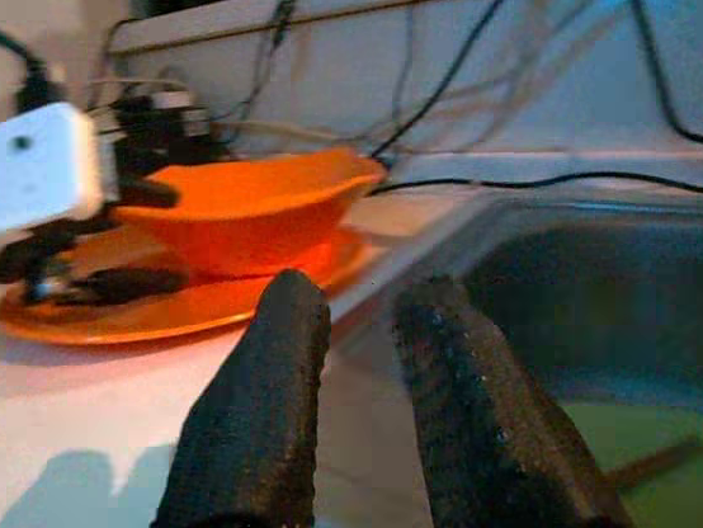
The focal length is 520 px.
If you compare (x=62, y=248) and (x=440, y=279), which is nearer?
(x=440, y=279)

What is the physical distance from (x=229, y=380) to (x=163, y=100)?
27.27 inches

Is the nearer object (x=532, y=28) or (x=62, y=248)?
(x=62, y=248)

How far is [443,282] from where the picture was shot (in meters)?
0.10

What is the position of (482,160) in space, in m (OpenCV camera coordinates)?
(0.144, -0.114, 0.561)

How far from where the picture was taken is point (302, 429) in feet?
0.20

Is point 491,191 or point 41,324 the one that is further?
point 491,191

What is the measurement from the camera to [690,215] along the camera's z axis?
1.385ft

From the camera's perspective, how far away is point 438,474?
0.244 ft

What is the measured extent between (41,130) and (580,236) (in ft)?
1.32

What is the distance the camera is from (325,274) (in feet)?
1.04

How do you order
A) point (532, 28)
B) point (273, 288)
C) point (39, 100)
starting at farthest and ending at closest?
1. point (532, 28)
2. point (39, 100)
3. point (273, 288)

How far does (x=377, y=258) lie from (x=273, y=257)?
92 mm

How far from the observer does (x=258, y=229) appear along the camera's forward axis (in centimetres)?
29.4

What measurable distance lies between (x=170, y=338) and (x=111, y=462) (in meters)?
0.10

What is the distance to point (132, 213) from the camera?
0.872 feet

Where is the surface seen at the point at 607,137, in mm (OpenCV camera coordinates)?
(252, -125, 504)

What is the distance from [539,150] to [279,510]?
54.7 cm

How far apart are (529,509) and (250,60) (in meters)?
0.70

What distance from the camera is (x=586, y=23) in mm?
472

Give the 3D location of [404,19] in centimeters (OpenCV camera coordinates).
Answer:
(5.7, -26.6, 54.6)

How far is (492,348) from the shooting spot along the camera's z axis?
0.249ft

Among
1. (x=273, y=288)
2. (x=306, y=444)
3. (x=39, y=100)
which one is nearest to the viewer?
(x=306, y=444)
